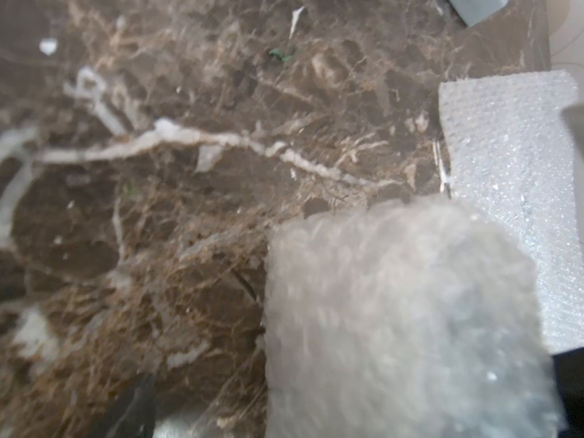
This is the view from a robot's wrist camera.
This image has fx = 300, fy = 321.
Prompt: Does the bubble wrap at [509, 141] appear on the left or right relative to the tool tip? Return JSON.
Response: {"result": "right"}

